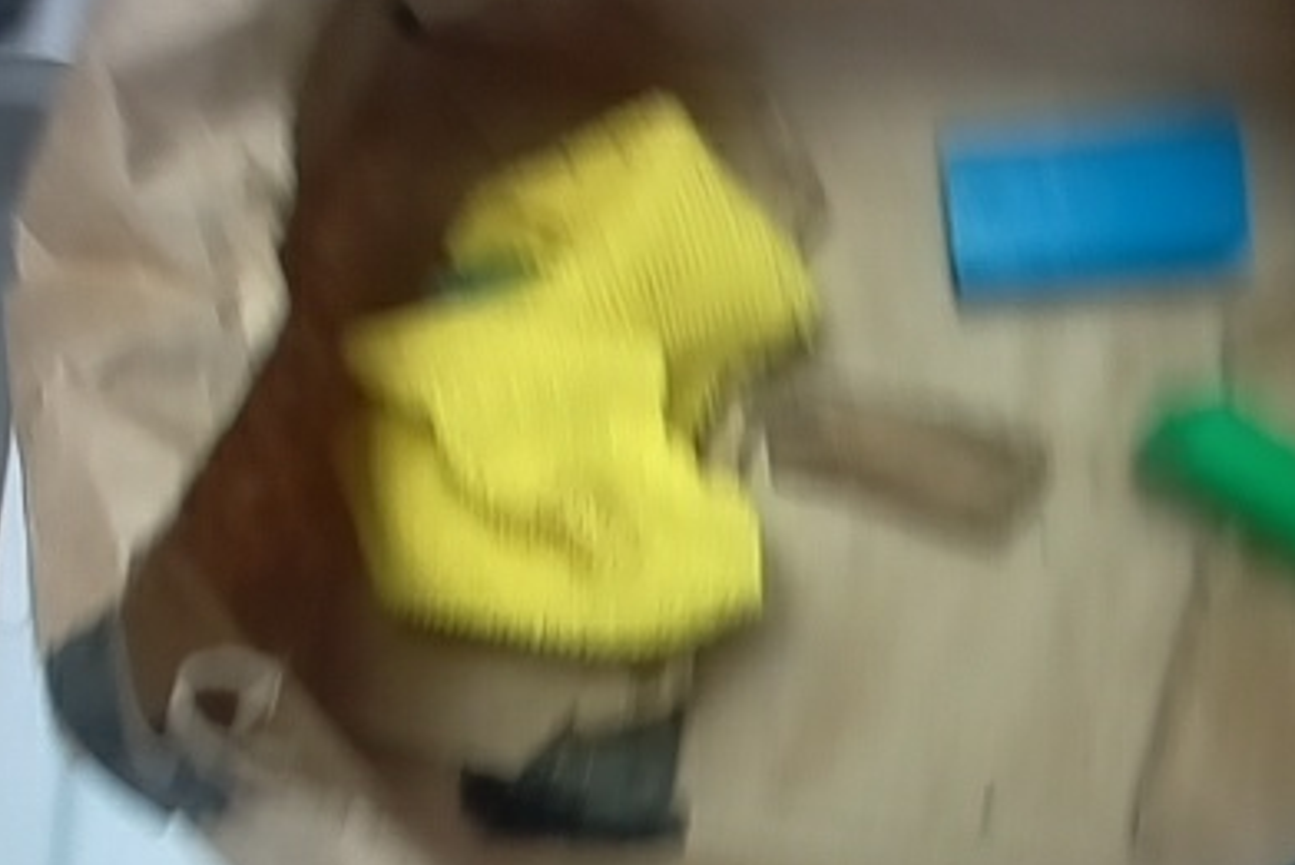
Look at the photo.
Q1. In a Cartesian frame with y pointing up over the image, would subtracting the y of the brown strip from the y of the blue block at pixel (1091,203) give a positive or negative number?
A1. positive

Q2. Once the picture is rotated 180 degrees, which would have the smaller top-origin y pixel value, the blue block at pixel (1091,203) or the brown strip?
A2. the brown strip

Q3. If you were aiming the camera, would you swing it left or right to put the blue block at pixel (1091,203) dead centre?
A3. right

Q4. A vertical line starts at the photo's centre and slides sideways. To cross the bag at pixel (902,730) before reaching a side edge, which way should it slide, left or right?
A4. right

Q5. Taking min over x of the image's centre point and the brown strip, which would be picked, the object or the centre?
A5. the centre

